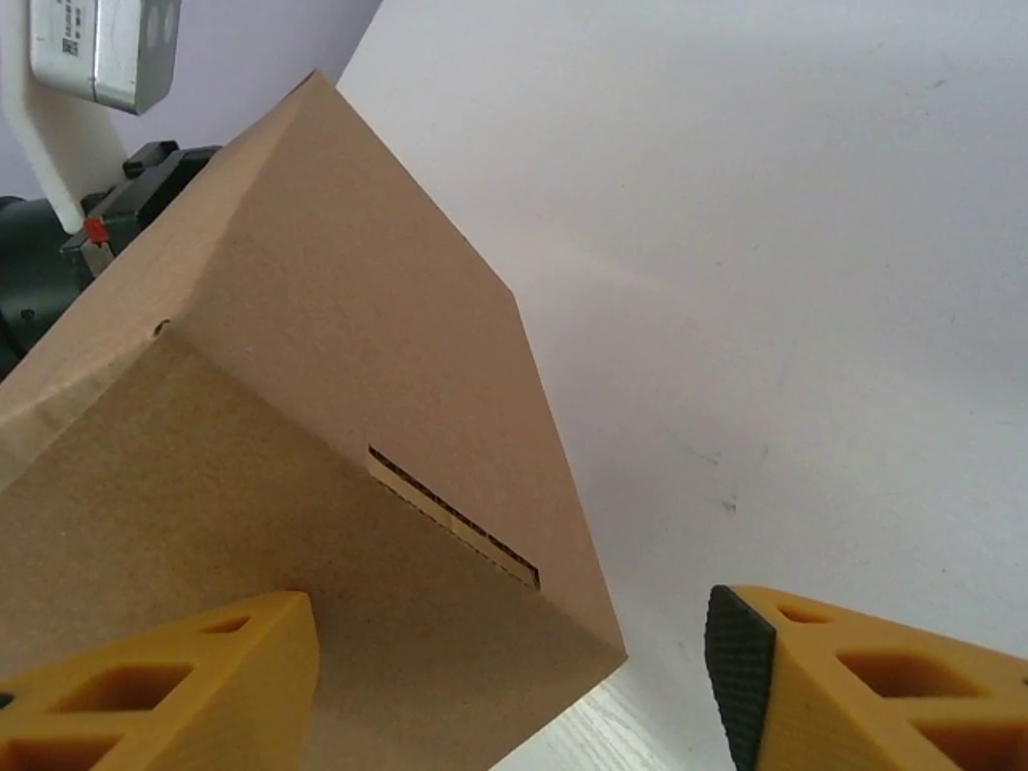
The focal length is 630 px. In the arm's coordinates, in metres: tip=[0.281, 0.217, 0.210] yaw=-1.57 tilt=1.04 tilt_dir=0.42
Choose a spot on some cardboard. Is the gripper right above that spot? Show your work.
Cardboard: pixel (291, 397)
Going straight down, the gripper lands at: (591, 631)
Offset right in the picture ~ -0.008 m
Offset up in the picture ~ 0.024 m
Picture right, in the arm's axes = (cos(yaw), sin(yaw)) = (cos(-1.57), sin(-1.57)) = (0.001, -1.000)
Picture up, in the arm's axes = (-sin(yaw), cos(yaw)) = (1.000, 0.001)
Move = offset right * picture right + offset up * picture up = -0.008 * (0.001, -1.000) + 0.024 * (1.000, 0.001) = (0.024, 0.008) m
Goal = tip + move = (0.281, 0.217) + (0.024, 0.008) = (0.305, 0.225) m
Distance to move = sqrt(0.024**2 + 0.008**2) = 0.025 m
Lined up (within 0.02 m)? 0.025 >= 0.02, so no
